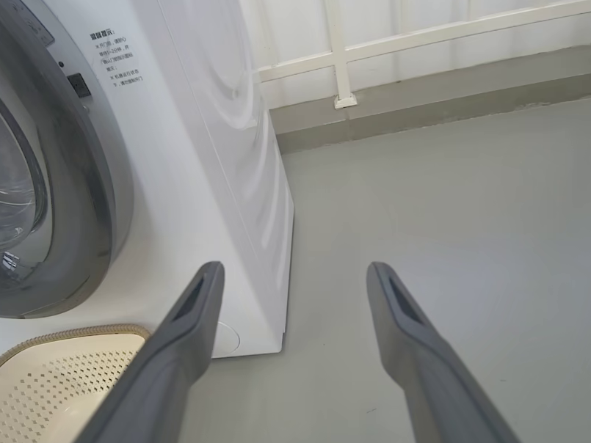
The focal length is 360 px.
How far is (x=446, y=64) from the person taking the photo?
3.755ft

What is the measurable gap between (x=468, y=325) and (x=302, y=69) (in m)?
0.82

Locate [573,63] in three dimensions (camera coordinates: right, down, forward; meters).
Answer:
(0.807, -0.460, 1.022)

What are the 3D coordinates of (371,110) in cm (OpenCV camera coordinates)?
(22.9, -33.2, 106.3)

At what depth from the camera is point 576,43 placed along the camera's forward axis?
110.4 centimetres

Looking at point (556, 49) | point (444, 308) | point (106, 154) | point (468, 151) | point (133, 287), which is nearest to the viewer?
point (106, 154)

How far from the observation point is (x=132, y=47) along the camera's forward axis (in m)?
0.29

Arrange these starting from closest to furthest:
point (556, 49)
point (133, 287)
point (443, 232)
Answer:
point (133, 287), point (443, 232), point (556, 49)

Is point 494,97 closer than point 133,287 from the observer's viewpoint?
No

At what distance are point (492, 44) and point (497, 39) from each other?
1.8 cm

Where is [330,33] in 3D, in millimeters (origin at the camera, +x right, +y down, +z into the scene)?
(99, -533, 995)

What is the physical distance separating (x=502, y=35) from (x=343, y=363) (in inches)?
44.35

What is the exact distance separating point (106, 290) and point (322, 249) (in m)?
0.41

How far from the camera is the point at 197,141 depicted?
0.35 meters

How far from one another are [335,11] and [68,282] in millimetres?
933

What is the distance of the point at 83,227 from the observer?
34.2 centimetres

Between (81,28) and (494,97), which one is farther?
(494,97)

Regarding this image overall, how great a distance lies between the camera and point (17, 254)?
40.1 centimetres

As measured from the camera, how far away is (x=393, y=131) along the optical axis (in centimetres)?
107.1

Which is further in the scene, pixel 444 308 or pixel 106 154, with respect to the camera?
pixel 444 308

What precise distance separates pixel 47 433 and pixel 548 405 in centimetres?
71.0

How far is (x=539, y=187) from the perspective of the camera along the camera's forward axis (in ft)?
2.41

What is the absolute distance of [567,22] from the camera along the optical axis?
1.07 metres
